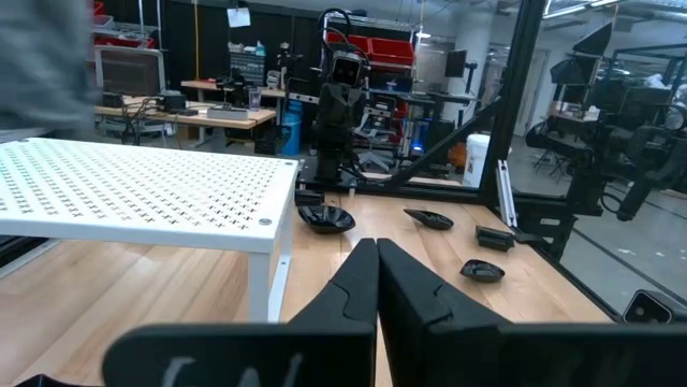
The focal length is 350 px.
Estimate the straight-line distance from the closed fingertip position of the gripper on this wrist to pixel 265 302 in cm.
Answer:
17.5

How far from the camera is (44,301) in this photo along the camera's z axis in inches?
13.65

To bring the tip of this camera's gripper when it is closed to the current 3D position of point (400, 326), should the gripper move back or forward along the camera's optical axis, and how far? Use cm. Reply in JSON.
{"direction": "back", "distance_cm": 3.4}

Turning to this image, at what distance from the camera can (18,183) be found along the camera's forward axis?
0.282 meters

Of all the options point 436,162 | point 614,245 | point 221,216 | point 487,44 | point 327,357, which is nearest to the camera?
point 327,357

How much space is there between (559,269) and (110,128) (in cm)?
307.8

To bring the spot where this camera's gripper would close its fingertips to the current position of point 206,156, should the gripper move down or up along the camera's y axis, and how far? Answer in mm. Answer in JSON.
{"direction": "up", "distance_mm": 69}

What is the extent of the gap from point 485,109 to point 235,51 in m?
4.249

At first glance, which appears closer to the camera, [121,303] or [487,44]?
[121,303]

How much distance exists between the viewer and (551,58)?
405.7 cm

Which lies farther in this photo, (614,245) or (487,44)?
(487,44)

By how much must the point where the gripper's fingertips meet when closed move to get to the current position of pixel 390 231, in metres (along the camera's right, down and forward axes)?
(0.065, 0.041, 0.493)

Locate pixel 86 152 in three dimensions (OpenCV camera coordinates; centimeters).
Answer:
(-29.5, -5.1, 39.0)

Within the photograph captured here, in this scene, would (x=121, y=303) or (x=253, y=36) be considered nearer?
(x=121, y=303)

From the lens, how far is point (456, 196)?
0.789m

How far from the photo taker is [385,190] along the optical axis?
777mm

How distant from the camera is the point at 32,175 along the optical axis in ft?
0.996

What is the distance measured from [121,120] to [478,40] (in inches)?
151.33

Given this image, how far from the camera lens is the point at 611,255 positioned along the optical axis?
258.7 centimetres

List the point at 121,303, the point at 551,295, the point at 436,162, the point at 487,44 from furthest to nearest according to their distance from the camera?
the point at 487,44
the point at 436,162
the point at 551,295
the point at 121,303

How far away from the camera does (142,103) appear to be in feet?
6.311

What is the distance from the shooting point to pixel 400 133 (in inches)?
165.36

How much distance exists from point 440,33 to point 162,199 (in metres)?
4.575

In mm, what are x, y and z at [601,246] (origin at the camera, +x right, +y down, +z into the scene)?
(2088, 408, 2816)

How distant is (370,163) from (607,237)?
8.074 ft

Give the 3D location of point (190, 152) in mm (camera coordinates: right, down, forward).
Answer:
(-196, -56, 435)

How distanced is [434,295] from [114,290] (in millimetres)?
417
